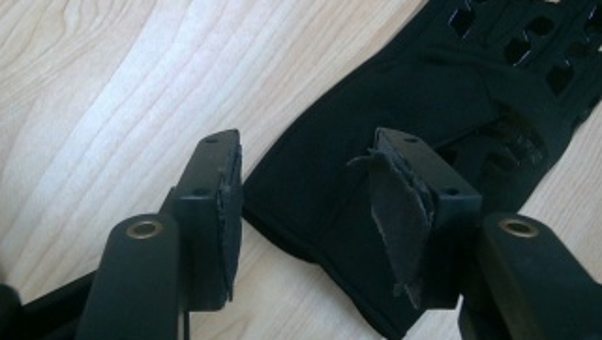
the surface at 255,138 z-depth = 7.4 inches.
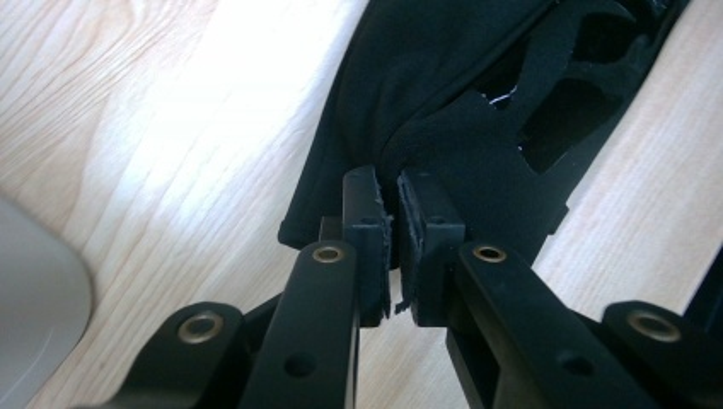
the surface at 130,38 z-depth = 6.5 inches.
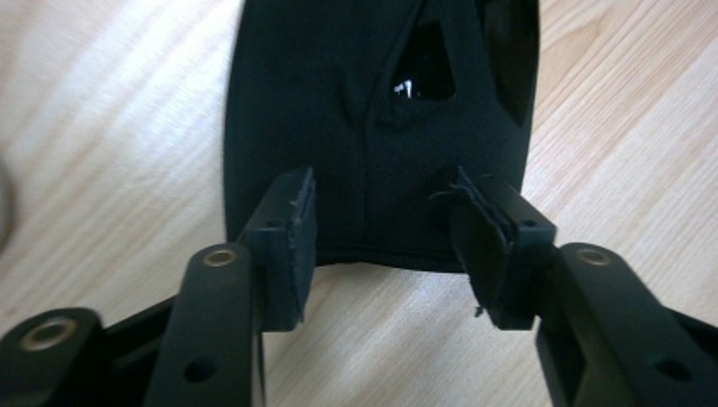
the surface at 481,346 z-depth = 5.0 inches.
